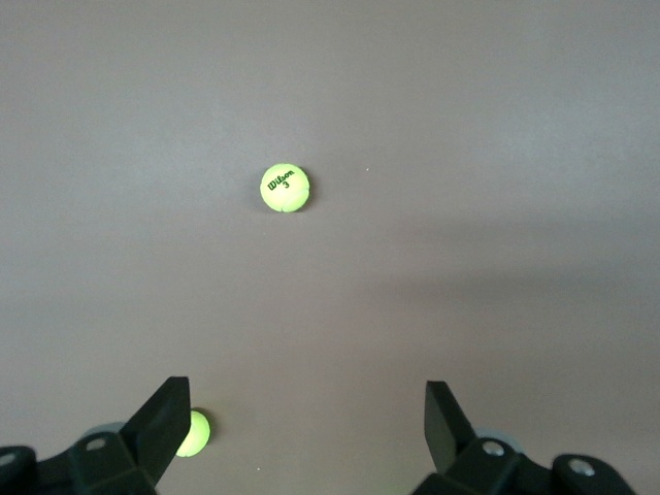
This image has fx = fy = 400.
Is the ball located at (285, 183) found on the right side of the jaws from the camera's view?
no
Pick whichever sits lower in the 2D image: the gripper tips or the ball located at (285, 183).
the gripper tips
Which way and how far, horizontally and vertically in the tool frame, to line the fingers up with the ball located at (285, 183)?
left 0.056 m and up 0.122 m
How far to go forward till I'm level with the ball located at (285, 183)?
0.392 m
